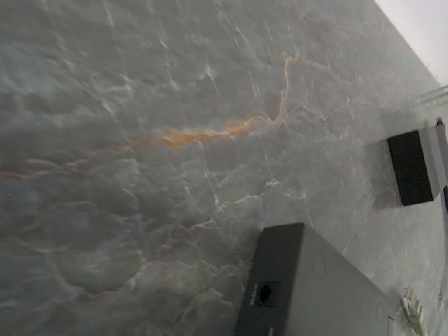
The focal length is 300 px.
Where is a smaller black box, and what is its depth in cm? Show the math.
Pixel: (421, 159)
Endpoints: (415, 130), (430, 200)
Apparent size = √((430 − 415)² + (200 − 130)²) = 72 px
Actual size ≈ 6.3 cm
Depth = focal length × actual size ÷ apparent size = 300 × 6.3 ÷ 72 = 26.2 cm
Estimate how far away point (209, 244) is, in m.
0.117
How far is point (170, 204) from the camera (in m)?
0.107
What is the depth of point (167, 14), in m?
0.119
